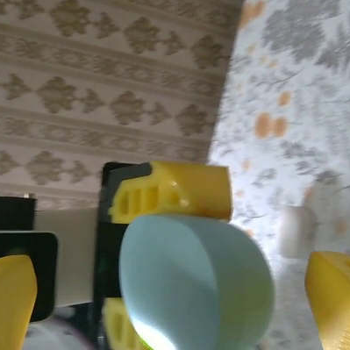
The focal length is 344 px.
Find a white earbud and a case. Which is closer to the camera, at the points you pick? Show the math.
White earbud: pixel (294, 232), depth ≈ 39.0 cm
Case: pixel (195, 280), depth ≈ 9.0 cm
Comparison: 9.0 < 39.0
Answer: case
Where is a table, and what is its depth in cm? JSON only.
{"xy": [339, 104], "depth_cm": 37.6}
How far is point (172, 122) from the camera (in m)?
0.709
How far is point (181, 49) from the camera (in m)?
0.683
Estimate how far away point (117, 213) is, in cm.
16.0
